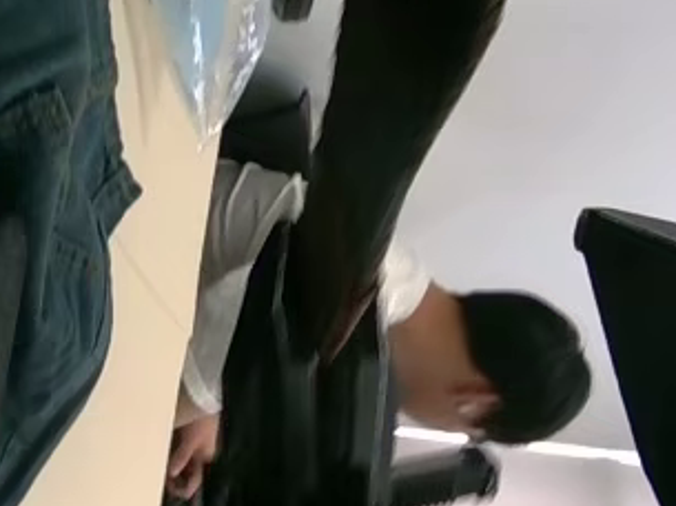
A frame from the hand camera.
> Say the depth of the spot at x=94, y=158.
Maybe 16.6 inches.
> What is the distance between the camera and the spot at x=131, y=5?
I'd say 19.8 inches.
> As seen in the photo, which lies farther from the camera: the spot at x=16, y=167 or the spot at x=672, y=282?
The spot at x=16, y=167 is further away.
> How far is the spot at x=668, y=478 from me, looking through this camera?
That's 3.6 inches.
